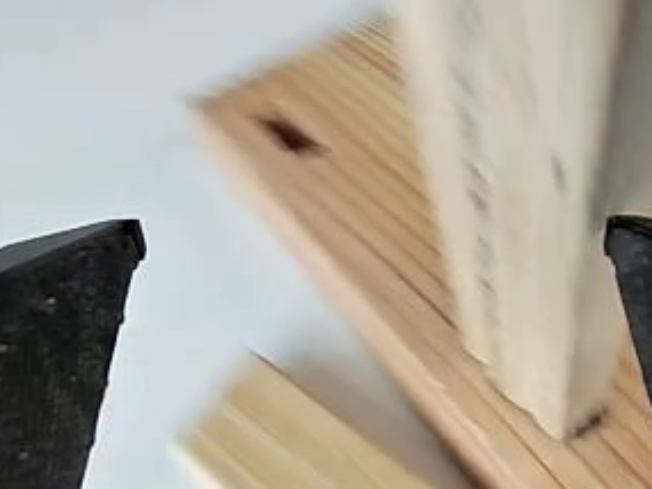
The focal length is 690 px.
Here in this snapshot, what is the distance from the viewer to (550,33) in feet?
0.29

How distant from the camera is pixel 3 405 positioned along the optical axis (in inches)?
2.70

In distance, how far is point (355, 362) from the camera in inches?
9.30

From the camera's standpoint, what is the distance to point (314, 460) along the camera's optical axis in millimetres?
194

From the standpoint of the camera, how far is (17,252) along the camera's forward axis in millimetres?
83

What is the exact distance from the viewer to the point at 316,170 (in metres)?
0.26

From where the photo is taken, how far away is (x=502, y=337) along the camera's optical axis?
172mm

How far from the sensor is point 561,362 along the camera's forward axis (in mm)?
152

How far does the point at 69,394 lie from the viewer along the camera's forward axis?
83 millimetres

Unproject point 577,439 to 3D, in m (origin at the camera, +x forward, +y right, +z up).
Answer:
(0.182, 0.065, -0.050)

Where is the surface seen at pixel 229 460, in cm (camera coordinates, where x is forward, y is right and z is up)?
(19.7, -2.6, -5.9)
